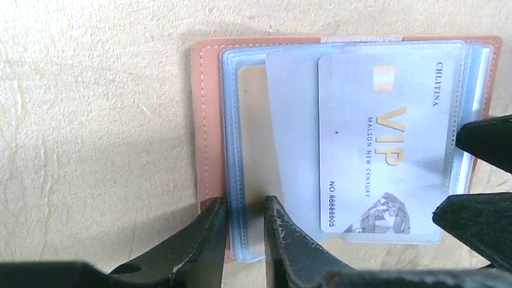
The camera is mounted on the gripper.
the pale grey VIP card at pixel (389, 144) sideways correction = Right: 66 millimeters
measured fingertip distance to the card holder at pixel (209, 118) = 41 millimeters
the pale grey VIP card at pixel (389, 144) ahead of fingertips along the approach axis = 23 millimeters
